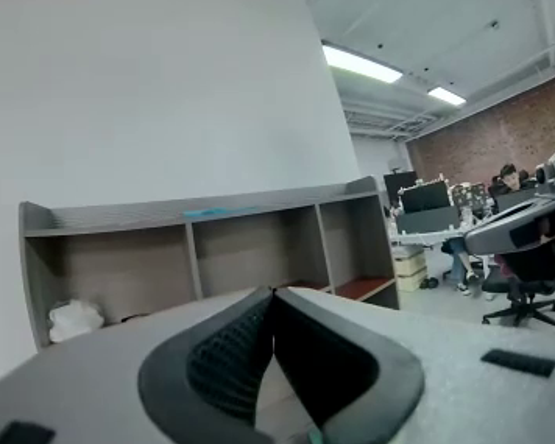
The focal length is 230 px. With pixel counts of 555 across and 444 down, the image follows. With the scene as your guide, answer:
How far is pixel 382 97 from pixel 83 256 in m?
4.032

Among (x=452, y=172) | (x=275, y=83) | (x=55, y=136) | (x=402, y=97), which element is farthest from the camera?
(x=452, y=172)

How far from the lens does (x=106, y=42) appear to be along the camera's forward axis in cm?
44.1

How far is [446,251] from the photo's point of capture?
8.573ft

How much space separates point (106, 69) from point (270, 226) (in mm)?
627

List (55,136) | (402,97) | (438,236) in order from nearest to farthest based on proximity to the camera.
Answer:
(55,136) → (438,236) → (402,97)

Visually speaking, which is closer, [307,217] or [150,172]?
[150,172]

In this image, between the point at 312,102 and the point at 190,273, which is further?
the point at 312,102

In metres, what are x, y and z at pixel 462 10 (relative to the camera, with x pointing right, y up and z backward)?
(1.923, 2.003, -1.407)

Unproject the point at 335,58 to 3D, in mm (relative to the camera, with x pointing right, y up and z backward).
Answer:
(491, 1297, -1577)

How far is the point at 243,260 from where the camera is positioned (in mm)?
610

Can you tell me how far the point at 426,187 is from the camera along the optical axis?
2421 mm

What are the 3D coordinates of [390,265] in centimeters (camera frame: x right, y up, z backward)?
(34.4, -14.1, -69.7)

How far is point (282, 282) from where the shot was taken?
0.659 meters

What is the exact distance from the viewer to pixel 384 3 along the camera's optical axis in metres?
1.408

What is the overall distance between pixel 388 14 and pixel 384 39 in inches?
15.04

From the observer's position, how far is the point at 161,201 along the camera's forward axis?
514 mm

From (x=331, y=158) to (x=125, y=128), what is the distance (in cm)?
64.3

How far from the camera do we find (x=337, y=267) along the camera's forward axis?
2.474ft

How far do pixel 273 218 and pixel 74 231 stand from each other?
1.553 feet

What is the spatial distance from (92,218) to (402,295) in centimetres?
325.0

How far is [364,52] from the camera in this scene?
2.110 m

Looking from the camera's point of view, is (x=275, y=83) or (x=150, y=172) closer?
(x=150, y=172)
